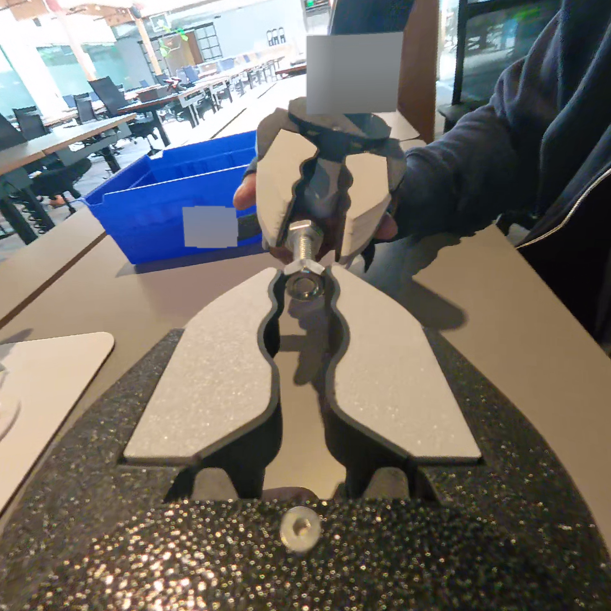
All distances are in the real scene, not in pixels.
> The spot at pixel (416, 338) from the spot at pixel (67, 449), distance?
approximately 8.1 centimeters
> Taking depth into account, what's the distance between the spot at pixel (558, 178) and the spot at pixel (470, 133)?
approximately 10.4 centimeters
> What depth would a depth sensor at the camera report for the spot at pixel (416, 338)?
approximately 9.0 centimeters
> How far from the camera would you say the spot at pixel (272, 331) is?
approximately 10.1 centimeters
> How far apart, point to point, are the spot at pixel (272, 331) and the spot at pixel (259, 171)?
approximately 11.4 centimeters
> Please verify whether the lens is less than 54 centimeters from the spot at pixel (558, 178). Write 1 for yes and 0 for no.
1
